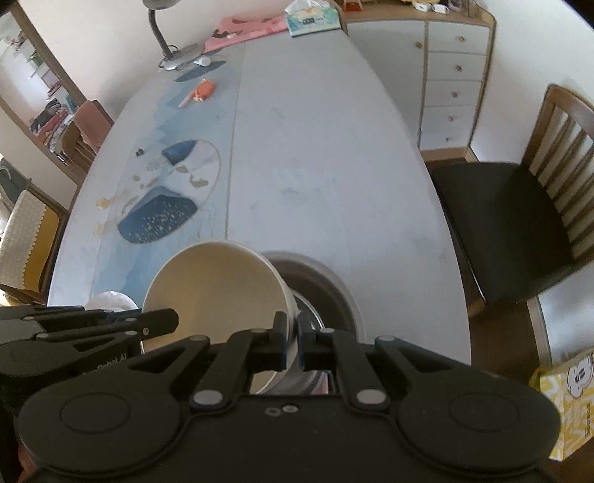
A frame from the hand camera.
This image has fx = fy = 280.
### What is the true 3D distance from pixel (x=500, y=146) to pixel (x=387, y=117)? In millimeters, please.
approx. 885 mm

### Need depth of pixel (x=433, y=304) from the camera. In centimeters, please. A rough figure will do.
approx. 28 cm

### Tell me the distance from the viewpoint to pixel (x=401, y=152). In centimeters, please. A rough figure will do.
approx. 38 cm

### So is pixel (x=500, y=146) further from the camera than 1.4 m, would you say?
no

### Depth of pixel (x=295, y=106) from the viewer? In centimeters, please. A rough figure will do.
approx. 49 cm

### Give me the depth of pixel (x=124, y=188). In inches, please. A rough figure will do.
approx. 20 in

